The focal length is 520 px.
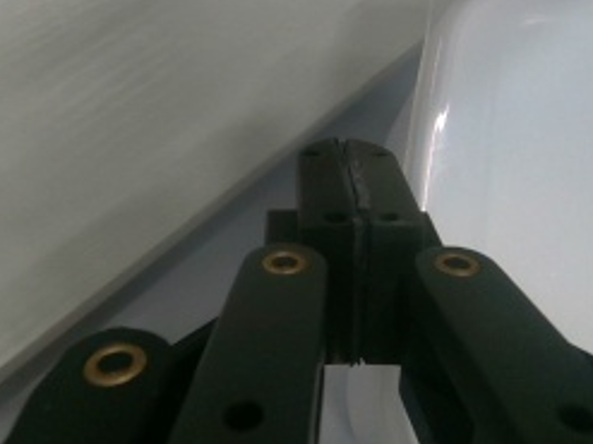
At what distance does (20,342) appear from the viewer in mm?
127

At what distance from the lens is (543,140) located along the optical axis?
17.1 centimetres

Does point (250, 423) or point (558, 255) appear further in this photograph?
point (558, 255)

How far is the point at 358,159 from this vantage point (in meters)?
0.114

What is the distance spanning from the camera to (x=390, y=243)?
0.282 ft

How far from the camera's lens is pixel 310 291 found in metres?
0.073

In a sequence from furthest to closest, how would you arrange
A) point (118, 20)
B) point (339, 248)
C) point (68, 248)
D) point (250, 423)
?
point (118, 20) > point (68, 248) > point (339, 248) > point (250, 423)

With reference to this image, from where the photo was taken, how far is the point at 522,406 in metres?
0.054

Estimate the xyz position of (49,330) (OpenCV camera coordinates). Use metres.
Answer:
(-0.060, 0.026, 0.129)

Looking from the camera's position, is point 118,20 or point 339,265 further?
point 118,20

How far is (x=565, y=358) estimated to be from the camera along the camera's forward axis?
0.196 ft

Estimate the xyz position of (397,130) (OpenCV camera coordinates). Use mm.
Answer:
(33, -30, 171)

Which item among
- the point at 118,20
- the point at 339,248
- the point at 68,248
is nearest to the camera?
the point at 339,248

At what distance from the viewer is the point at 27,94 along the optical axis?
0.477ft

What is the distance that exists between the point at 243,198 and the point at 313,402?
107mm

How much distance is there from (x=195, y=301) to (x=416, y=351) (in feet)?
0.268

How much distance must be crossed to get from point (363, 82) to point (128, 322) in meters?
0.098

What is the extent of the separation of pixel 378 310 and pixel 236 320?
2.9 centimetres

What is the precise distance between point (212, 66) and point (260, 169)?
36 millimetres

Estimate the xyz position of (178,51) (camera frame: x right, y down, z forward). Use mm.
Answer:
(-35, -51, 154)

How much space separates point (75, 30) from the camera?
15.3 cm

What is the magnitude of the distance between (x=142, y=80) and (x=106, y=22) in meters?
0.023
